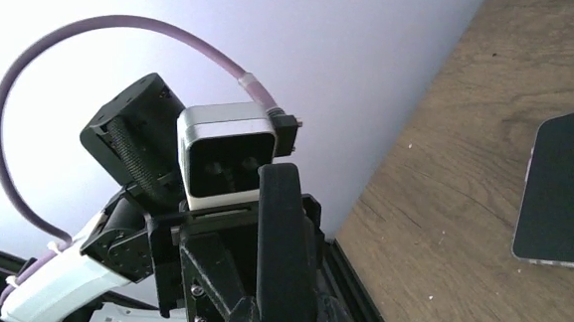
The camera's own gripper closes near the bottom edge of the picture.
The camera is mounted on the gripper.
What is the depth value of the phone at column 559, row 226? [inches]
12.9 inches.
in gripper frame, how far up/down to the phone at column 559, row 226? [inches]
Down: 4.0 inches.
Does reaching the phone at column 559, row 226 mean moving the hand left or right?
Right.
